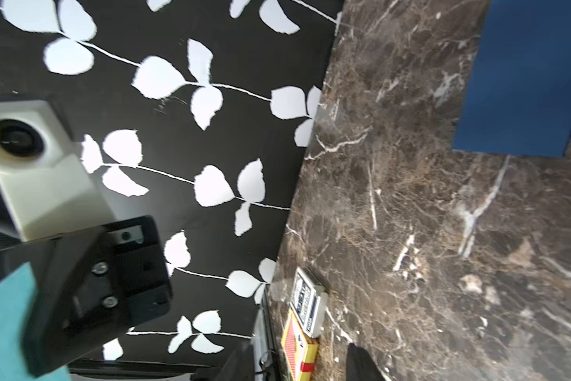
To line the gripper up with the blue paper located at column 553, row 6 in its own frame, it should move 0.146 m right and 0.117 m up.
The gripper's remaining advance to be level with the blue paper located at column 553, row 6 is 0.121 m.
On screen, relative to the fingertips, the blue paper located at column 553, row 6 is higher.
